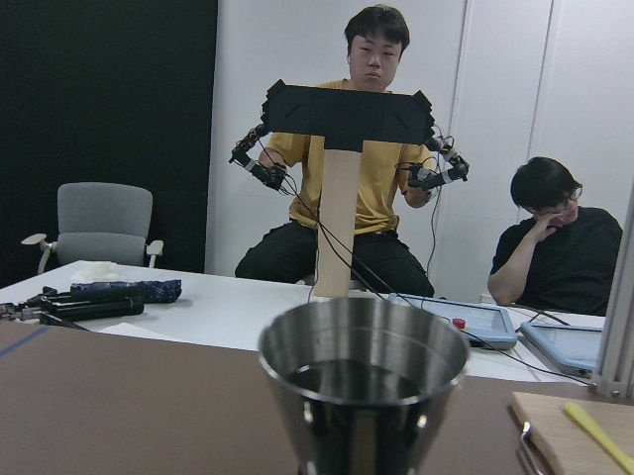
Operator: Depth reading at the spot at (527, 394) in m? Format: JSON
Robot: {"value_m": 0.55}
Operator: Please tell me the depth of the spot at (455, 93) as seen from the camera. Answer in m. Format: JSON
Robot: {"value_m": 2.35}
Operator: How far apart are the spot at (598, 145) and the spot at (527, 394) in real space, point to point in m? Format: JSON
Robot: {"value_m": 2.27}
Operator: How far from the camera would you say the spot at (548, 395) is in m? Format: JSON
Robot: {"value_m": 0.58}
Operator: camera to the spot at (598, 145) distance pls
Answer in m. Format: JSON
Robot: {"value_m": 2.36}
